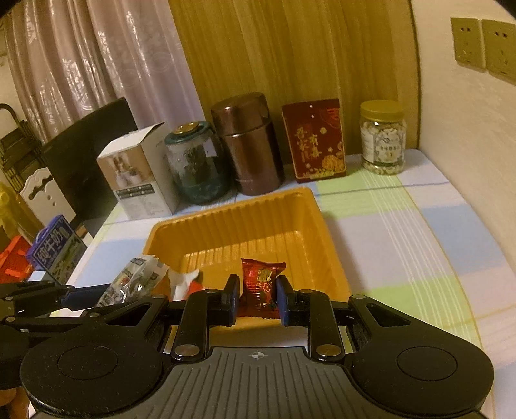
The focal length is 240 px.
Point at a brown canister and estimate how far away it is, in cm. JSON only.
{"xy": [242, 122], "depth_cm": 41.5}
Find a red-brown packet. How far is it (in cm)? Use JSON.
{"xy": [258, 275], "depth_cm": 14.3}
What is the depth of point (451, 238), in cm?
29.2
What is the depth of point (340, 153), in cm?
44.7
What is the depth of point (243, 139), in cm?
43.3
